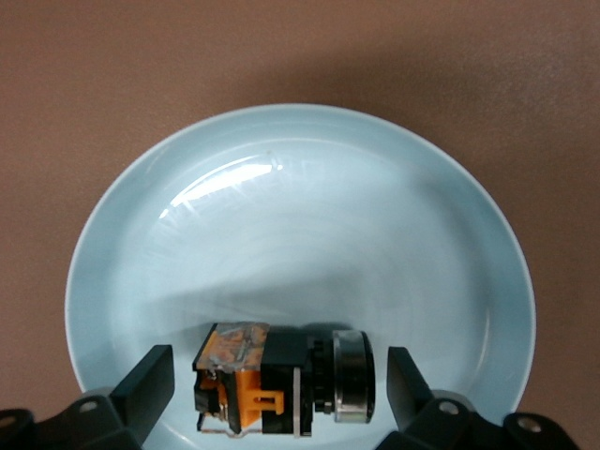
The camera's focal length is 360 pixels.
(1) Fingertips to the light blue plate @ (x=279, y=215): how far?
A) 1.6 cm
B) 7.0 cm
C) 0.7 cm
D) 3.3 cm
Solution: B
